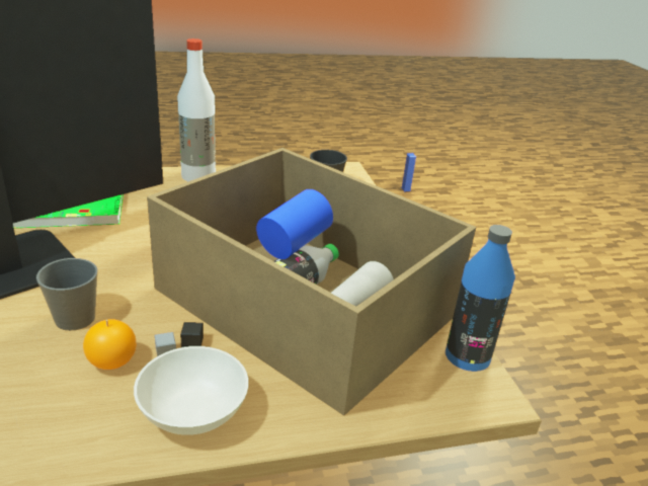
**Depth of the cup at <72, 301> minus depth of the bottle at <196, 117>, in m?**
-0.41 m

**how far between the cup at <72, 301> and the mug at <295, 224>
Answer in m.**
0.34 m

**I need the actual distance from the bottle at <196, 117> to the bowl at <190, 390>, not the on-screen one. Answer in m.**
0.66 m

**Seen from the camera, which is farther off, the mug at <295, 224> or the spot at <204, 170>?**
The spot at <204, 170>

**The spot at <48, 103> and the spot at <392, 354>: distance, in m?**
0.65 m

